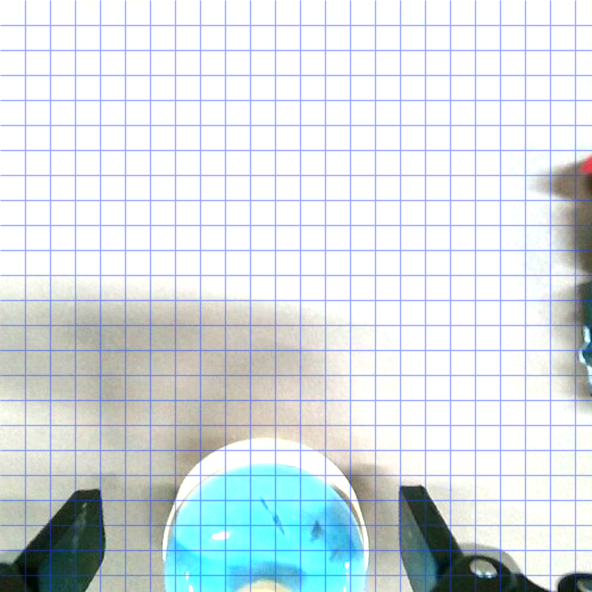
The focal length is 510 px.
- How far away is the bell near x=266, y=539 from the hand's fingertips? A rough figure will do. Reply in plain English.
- About 3 cm straight-line.
